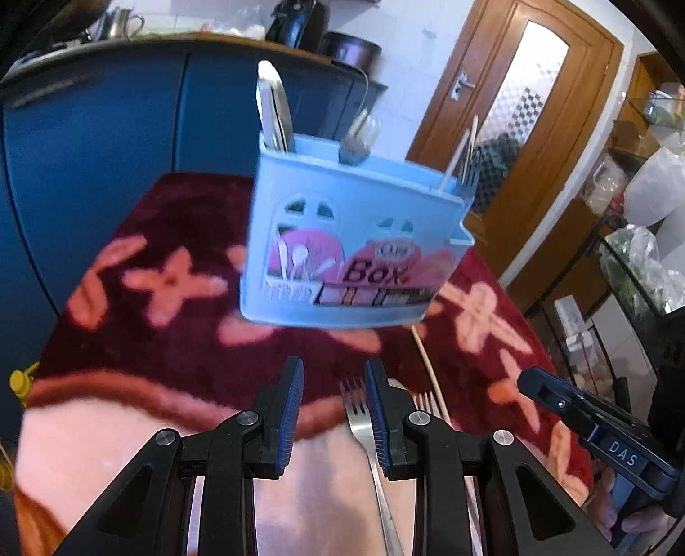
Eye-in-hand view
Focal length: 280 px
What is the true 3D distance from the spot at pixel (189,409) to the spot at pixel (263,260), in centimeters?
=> 11 centimeters
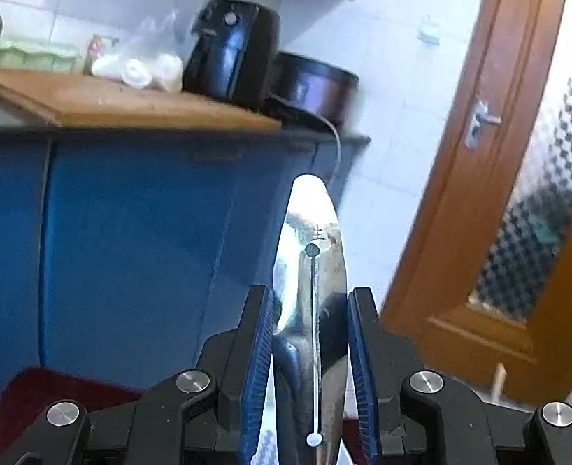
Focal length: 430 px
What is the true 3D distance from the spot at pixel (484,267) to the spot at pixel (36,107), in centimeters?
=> 148 centimeters
